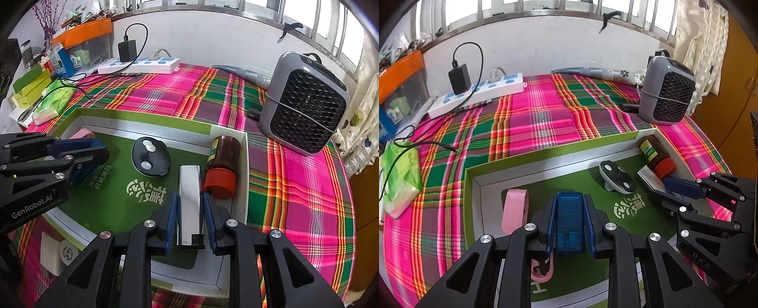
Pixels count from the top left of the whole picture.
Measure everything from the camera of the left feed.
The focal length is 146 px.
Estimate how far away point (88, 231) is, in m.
0.102
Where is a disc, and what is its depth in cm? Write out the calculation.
Position in the image: (150, 160)
Edge pixels: (131, 150), (170, 164)
Size in the image = sqrt((170 - 131)**2 + (164 - 150)**2) = 41 px
Real size ~ 4.0 cm
Depth = focal length * real size / size in the image = 146 * 4.0 / 41 = 14.2 cm
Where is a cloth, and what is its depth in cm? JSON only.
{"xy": [296, 178], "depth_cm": 15.0}
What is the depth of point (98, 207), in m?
0.118
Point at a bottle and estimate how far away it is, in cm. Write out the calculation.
Position in the image: (224, 156)
Edge pixels: (206, 164), (239, 170)
Size in the image = sqrt((239 - 206)**2 + (170 - 164)**2) = 34 px
Real size ~ 3.0 cm
Depth = focal length * real size / size in the image = 146 * 3.0 / 34 = 12.9 cm
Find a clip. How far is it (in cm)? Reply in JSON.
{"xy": [83, 133], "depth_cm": 14.7}
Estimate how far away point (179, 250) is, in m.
0.103
